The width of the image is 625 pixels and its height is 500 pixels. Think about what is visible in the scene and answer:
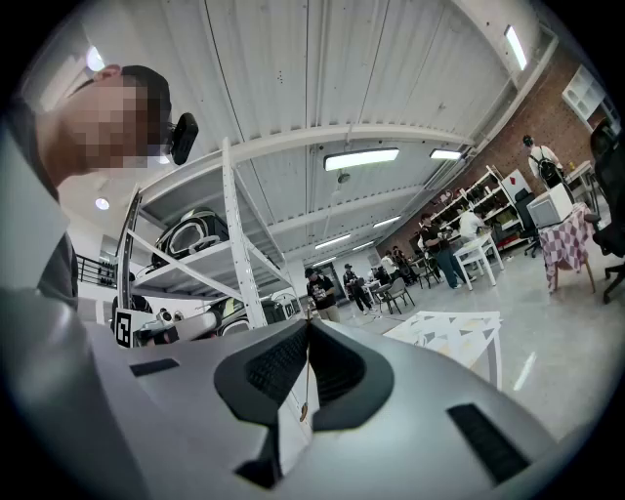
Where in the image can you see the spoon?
[307,376]

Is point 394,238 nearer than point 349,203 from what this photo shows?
No

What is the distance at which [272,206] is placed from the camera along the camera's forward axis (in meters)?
2.608

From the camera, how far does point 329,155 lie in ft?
5.286

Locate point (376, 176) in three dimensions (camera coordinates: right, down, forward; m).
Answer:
(1.312, -1.448, 2.802)

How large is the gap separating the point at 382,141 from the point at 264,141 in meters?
1.827

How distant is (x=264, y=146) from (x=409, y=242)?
5171 millimetres

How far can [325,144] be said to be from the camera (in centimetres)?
176.9

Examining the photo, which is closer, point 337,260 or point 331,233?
point 331,233

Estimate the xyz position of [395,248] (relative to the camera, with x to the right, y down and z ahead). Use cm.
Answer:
(295.6, 14.0, 491.2)

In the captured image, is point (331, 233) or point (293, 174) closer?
point (293, 174)

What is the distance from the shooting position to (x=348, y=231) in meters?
4.562

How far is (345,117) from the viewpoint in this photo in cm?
146.1

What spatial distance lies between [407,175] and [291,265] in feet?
14.419

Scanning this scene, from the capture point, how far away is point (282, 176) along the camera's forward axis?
2049 millimetres

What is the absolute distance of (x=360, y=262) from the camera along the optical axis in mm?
5375

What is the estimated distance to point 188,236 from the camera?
0.448 metres

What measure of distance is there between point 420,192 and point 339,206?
272.1 centimetres
